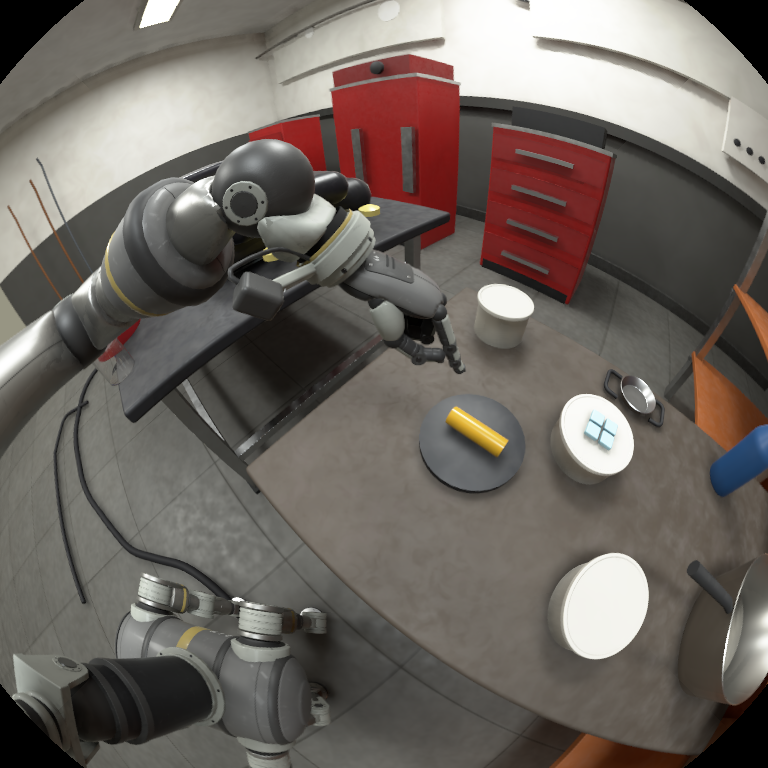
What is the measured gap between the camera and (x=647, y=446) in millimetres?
415

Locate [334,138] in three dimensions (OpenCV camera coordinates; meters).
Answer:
(-0.761, -3.774, 3.364)

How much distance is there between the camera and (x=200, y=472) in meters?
1.200

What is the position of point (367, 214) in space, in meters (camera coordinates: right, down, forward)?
(-0.053, -0.540, 0.828)

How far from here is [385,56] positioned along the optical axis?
1925mm

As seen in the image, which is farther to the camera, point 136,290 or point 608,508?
point 608,508

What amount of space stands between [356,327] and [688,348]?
279.0 cm

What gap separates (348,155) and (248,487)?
2.741 meters

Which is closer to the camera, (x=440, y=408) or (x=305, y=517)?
(x=305, y=517)

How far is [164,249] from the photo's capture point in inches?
5.92

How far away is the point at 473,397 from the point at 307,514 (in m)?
0.340

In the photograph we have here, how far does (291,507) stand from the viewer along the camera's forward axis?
413 mm

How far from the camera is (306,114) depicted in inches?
125.54

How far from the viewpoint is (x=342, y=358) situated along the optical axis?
1612 mm

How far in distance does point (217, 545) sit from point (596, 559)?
4.279ft

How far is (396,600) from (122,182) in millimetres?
5688

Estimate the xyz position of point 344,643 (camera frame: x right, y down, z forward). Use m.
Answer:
(-0.140, 0.923, 0.750)

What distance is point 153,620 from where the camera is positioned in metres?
0.383

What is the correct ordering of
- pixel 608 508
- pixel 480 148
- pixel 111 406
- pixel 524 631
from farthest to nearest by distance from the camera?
pixel 480 148, pixel 111 406, pixel 608 508, pixel 524 631

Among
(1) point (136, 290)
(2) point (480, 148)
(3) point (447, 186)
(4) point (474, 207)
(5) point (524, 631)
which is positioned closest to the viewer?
(1) point (136, 290)

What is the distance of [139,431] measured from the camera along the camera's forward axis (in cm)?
135.9

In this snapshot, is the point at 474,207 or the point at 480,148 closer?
the point at 480,148

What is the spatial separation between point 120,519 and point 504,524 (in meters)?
1.791
